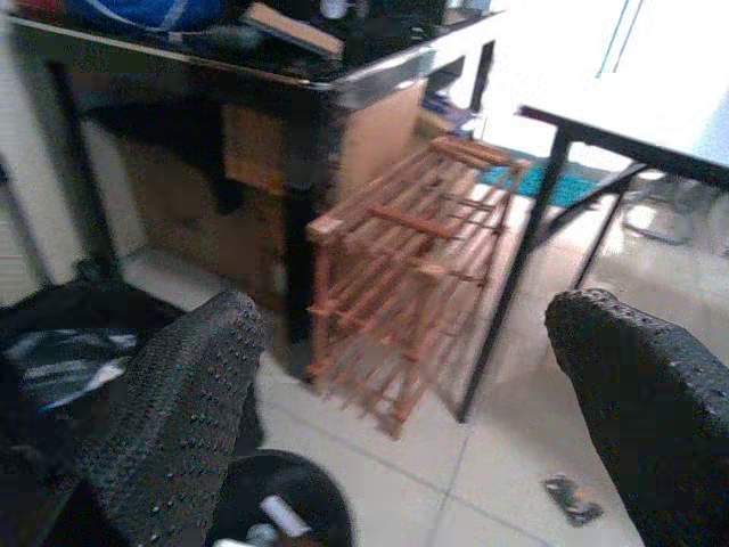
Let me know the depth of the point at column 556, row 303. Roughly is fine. 10 centimeters
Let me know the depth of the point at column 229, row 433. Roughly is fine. 9 centimeters
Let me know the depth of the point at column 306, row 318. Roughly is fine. 91 centimeters
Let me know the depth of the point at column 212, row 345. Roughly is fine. 8 centimeters
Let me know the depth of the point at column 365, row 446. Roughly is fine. 91 centimeters
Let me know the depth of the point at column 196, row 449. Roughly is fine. 7 centimeters
